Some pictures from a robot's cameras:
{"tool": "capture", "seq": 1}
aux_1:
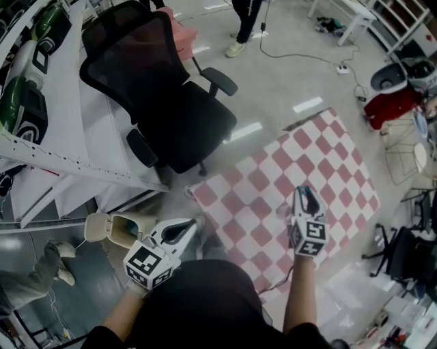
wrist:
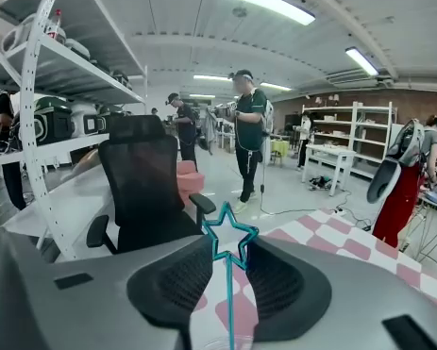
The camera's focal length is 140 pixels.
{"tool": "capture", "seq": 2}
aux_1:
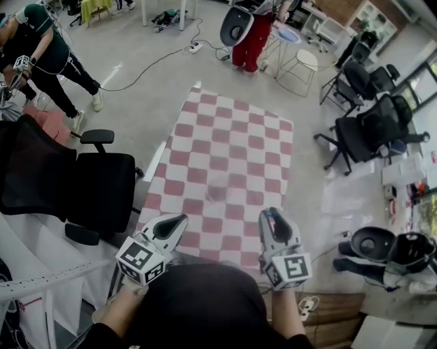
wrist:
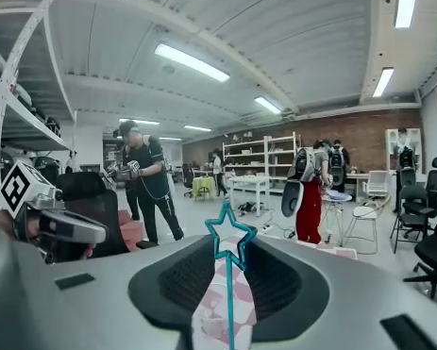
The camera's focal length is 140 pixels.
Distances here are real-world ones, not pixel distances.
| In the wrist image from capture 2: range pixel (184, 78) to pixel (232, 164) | 3.61 metres |
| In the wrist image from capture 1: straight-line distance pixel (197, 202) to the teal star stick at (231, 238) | 0.85 metres |
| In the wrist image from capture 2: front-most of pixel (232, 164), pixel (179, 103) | pixel (179, 103) |
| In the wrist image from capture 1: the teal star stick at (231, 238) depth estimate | 1.44 metres |
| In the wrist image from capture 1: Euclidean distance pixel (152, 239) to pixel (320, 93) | 5.97 metres |
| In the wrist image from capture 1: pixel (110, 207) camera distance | 1.87 metres |
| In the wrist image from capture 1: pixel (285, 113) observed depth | 5.01 metres |
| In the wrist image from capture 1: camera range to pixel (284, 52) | 2.49 metres |
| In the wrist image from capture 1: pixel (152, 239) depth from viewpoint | 0.73 metres |
